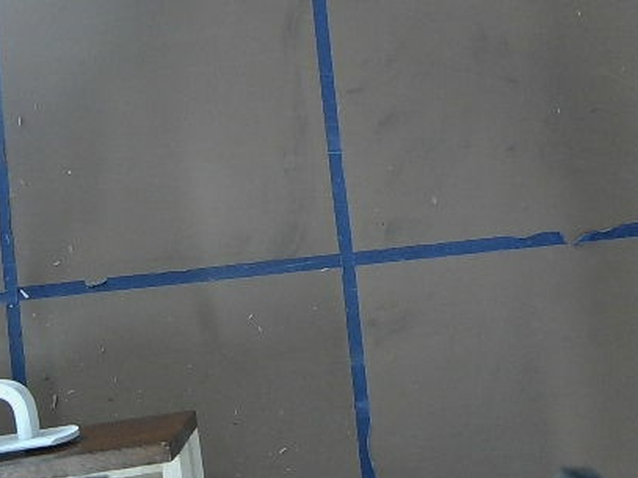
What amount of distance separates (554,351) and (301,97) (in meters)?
0.254

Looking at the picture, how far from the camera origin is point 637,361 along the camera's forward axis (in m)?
0.528

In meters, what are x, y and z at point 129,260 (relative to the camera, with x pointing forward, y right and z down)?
(0.520, -0.137, 0.016)

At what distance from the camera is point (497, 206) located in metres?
0.526

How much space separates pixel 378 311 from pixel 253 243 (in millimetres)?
102

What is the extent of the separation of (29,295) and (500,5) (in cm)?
39.9

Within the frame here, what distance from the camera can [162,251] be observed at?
20.50 inches

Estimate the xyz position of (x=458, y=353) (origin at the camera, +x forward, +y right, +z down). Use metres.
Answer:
(0.525, 0.098, 0.081)

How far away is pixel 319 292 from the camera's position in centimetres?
52.3

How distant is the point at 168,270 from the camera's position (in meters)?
0.521

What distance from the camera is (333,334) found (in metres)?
0.523

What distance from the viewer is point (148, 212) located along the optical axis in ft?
1.708

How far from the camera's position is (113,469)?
0.375 m

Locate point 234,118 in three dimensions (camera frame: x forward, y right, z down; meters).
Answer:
(0.522, -0.061, -0.087)

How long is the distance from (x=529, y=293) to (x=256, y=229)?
19.9 cm

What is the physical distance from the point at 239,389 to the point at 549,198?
10.22 inches

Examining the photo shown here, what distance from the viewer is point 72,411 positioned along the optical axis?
0.518 m

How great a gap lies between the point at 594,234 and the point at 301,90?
0.760ft
